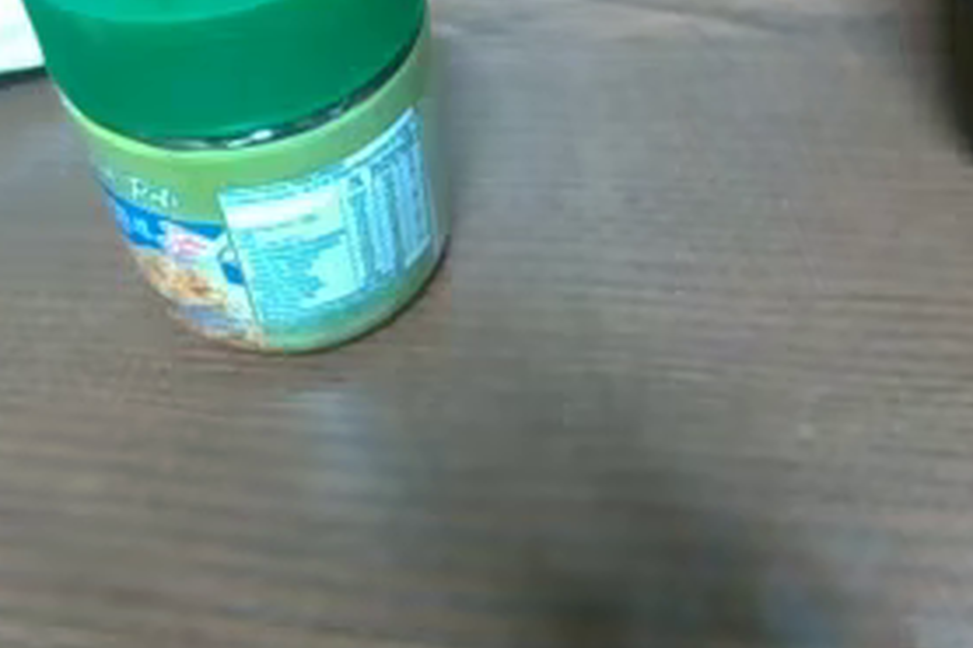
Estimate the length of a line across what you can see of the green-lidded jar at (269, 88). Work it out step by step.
Actual size ~ 6.1 cm
Edges: (73, 106), (428, 74)
Size in the image = sqrt((428 - 73)**2 + (106 - 74)**2) = 356 px
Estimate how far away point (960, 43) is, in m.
0.271
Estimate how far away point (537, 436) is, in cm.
22.2
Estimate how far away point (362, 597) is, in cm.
20.7
